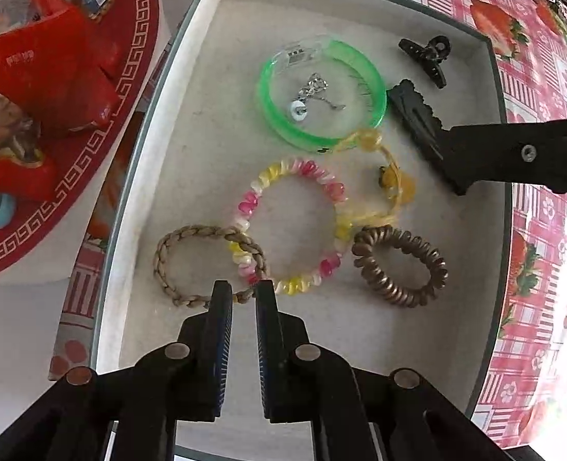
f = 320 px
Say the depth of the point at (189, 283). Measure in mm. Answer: ~162 millimetres
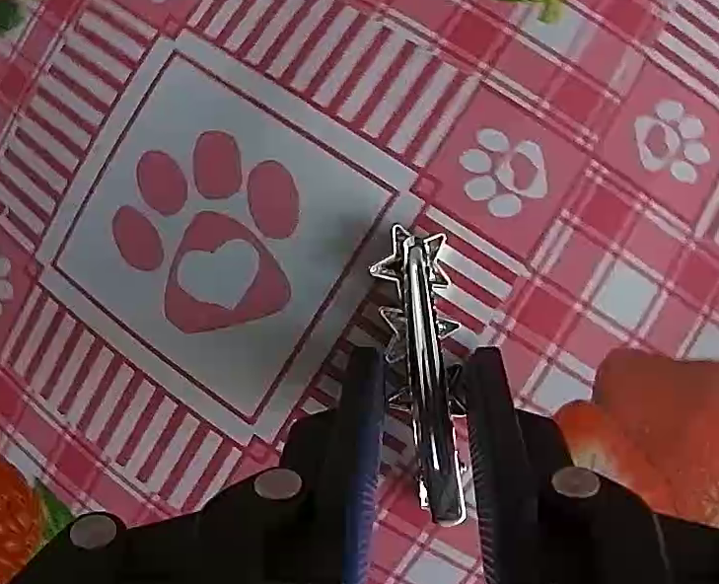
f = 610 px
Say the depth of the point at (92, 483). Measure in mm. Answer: ~139 millimetres
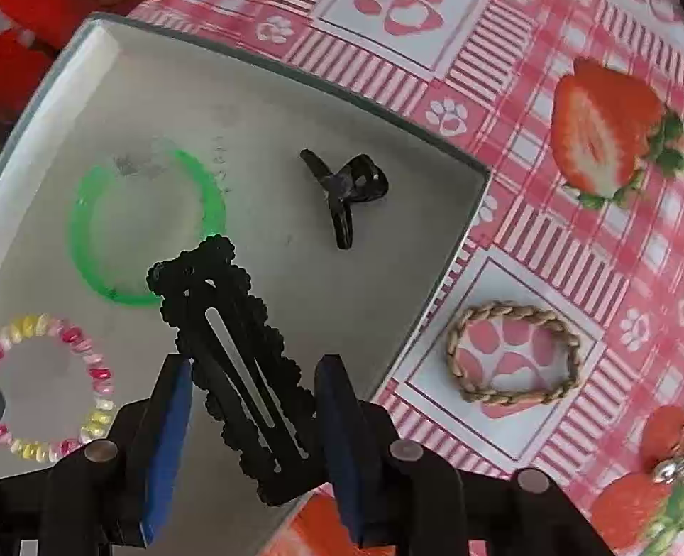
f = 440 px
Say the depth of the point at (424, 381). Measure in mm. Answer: ~175 millimetres
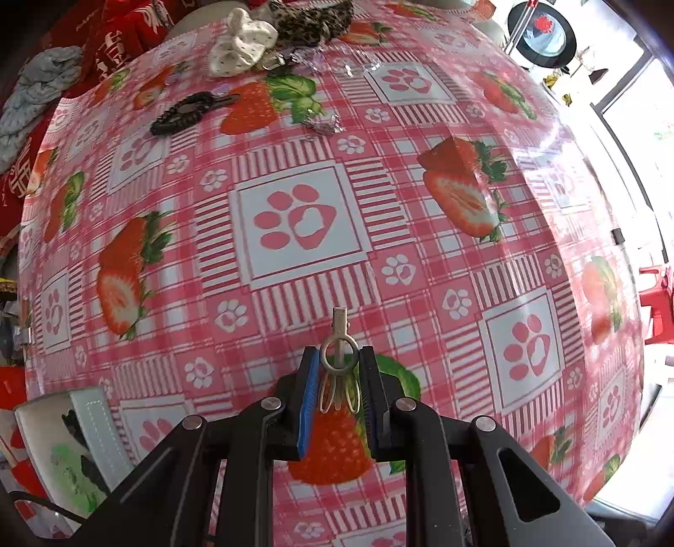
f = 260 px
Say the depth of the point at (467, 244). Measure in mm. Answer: ~150 millimetres
